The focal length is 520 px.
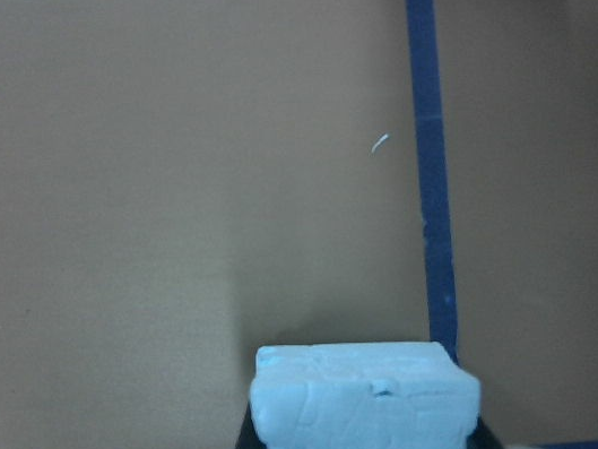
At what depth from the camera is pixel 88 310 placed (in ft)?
0.62

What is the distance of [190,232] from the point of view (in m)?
0.19

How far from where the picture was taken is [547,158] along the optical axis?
18.3cm

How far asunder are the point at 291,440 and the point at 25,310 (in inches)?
4.57

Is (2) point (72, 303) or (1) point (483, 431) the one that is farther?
(2) point (72, 303)

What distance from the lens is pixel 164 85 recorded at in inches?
7.45

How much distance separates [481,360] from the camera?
18.1cm

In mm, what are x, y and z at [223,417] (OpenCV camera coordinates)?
(-27, 68, 185)

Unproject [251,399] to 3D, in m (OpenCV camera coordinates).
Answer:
(-0.012, 0.043, 0.127)

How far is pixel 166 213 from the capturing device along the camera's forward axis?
0.19m

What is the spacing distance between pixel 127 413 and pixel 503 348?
0.441 ft

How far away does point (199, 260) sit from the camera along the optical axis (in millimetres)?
187

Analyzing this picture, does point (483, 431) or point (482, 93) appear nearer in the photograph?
point (483, 431)

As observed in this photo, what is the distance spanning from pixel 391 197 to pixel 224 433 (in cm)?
10.2

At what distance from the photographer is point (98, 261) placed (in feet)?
0.62

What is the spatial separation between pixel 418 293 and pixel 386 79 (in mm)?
77

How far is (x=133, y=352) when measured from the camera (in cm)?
18.7

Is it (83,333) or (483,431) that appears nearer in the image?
(483,431)

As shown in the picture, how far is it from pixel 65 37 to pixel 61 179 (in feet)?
0.17

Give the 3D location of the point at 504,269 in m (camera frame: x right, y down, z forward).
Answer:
(0.072, 0.016, 0.182)

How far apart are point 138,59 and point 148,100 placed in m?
0.01
